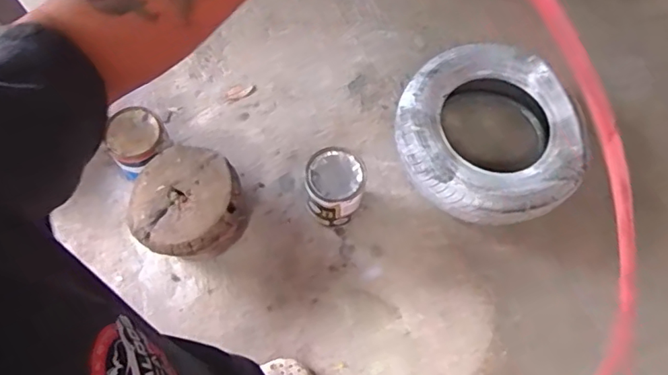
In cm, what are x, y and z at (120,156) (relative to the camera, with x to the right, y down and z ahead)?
(-55.4, -7.9, 134.5)

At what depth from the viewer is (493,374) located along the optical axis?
139.1cm

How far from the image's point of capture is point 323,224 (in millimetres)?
1497

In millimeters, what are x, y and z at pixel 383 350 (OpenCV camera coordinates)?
(132, 436, 1387)

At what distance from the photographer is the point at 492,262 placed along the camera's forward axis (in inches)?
59.15

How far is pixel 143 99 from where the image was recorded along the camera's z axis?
161.7cm

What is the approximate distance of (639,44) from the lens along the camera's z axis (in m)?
1.934

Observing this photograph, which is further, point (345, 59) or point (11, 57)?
point (345, 59)

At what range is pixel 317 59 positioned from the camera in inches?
69.22

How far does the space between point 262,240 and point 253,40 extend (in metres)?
0.717

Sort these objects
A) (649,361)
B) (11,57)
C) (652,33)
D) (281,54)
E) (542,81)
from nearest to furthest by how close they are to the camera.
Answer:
(11,57) → (649,361) → (542,81) → (281,54) → (652,33)

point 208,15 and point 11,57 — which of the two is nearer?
point 11,57

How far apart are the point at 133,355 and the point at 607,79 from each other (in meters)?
1.982

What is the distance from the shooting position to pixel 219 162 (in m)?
1.295

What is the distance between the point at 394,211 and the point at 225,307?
1.807ft

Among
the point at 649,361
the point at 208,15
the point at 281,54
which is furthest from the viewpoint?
the point at 281,54

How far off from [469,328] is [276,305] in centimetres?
53.4

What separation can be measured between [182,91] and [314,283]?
2.435 feet

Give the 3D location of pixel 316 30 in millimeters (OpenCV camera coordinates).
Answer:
(-63, -553, 1826)

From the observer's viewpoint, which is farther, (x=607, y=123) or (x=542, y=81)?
(x=542, y=81)

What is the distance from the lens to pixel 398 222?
152.5 centimetres

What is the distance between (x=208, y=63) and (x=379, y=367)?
3.546ft

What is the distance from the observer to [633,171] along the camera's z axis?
5.218 feet
